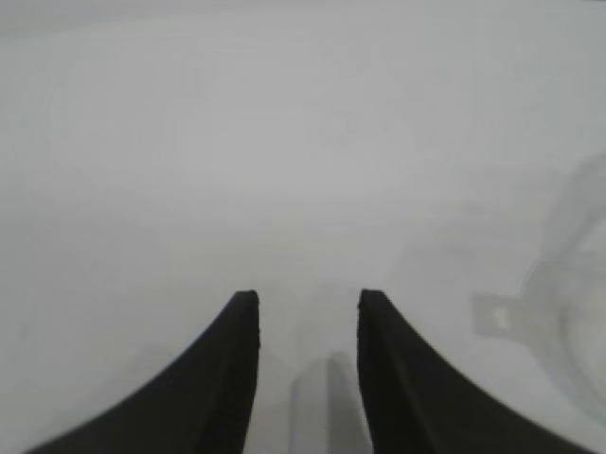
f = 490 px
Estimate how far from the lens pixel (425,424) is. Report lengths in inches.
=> About 2.7 inches
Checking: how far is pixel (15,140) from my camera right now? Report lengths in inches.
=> About 10.2 inches
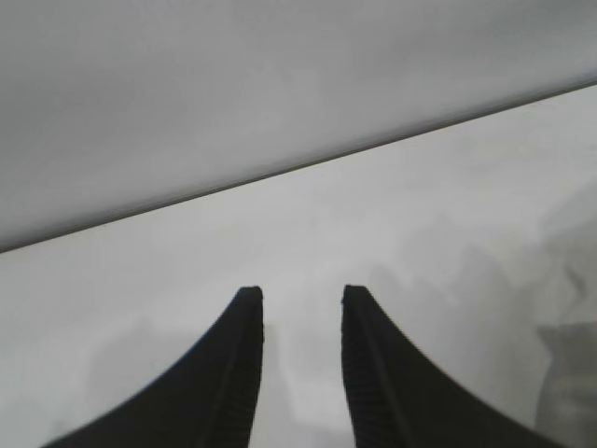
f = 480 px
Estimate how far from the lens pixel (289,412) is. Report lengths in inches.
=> About 10.4 inches
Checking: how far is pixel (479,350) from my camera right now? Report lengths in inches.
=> About 11.3 inches
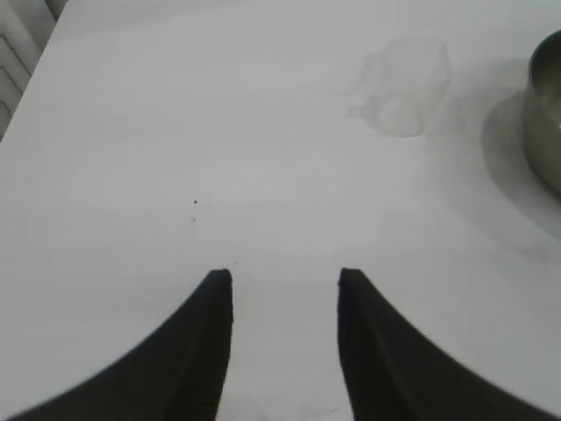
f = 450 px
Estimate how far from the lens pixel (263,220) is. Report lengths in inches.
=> About 16.8 inches
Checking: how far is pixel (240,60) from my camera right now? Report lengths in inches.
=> About 21.3 inches
